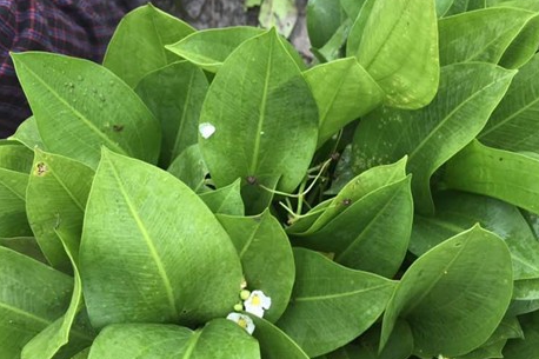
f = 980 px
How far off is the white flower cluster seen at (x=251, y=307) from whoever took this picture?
Measured from the camera, the white flower cluster seen at (x=251, y=307) is 695 mm away.
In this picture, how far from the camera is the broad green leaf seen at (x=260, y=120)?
Measured from the camera, the broad green leaf seen at (x=260, y=120) is 734 mm away.
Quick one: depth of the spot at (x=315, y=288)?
From the look of it, the spot at (x=315, y=288) is 708 mm from the camera.
